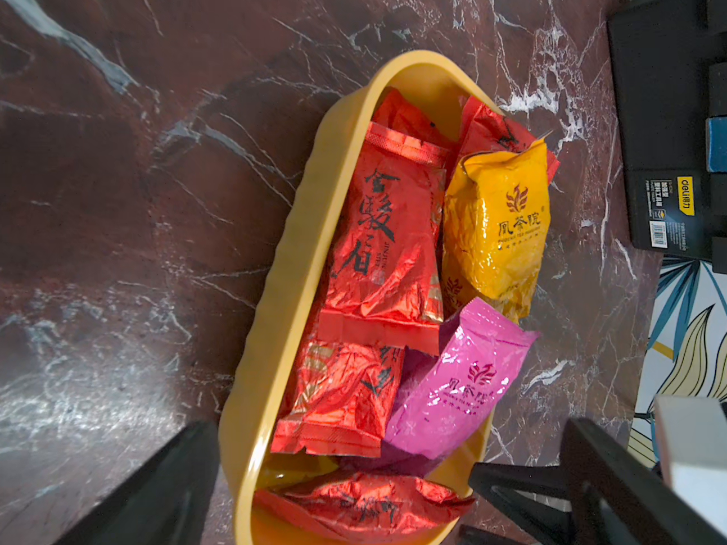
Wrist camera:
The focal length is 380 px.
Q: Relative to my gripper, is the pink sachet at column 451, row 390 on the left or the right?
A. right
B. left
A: A
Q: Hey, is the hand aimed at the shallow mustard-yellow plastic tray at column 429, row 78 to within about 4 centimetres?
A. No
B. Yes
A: A
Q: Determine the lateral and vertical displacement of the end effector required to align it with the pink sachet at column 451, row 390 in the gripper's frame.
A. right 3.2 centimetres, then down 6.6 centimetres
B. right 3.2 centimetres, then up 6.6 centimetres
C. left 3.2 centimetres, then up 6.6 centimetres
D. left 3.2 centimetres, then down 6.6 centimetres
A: A
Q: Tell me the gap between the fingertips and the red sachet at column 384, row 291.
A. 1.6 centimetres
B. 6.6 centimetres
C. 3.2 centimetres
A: B
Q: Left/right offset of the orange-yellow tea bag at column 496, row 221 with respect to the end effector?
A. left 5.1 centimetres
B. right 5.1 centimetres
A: B
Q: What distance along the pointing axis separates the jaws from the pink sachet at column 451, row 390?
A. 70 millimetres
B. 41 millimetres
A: A
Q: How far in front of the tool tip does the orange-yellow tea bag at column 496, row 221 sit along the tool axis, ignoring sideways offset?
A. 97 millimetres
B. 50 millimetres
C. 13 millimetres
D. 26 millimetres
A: A
